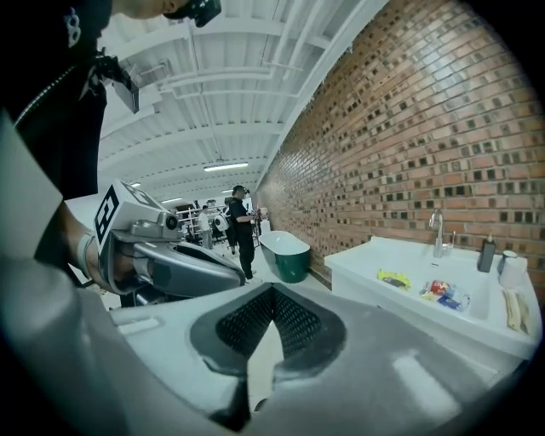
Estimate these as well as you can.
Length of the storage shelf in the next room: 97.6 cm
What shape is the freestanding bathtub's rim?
The tub's rim is a rounded oval.
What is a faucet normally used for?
It is used to turn running water on and off.
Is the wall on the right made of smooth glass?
No, it's brick.
How far is the surface at (315, 122) from me, looking through this camera, in meters?
1.30
From where this photo was taken, how far away is the spot at pixel (374, 278), in meters?
0.42
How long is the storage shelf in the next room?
The storage shelf in the next room is 97.6 cm long.
What depth would a depth sensor at the camera report for the surface at (172, 132), in meters?
1.79
